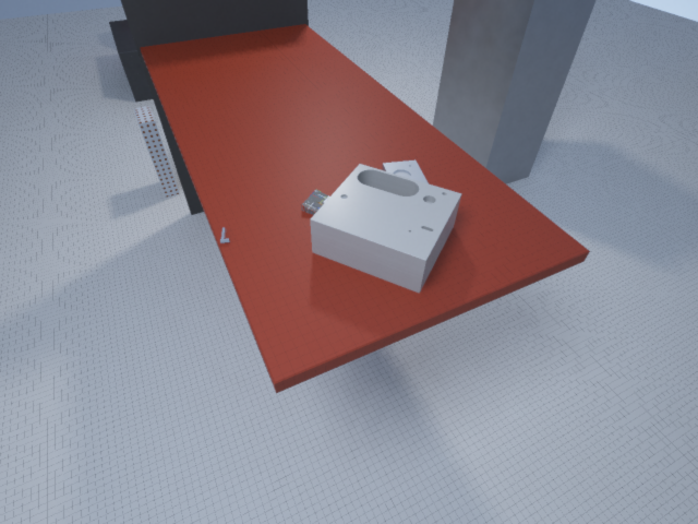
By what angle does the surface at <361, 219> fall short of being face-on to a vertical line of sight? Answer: About 0 deg
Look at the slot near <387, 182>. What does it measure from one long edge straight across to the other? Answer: About 5.0 cm
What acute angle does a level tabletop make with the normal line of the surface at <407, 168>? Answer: About 86 deg
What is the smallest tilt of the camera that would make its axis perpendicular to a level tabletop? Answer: About 44 deg
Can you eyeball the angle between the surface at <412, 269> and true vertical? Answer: About 0 deg
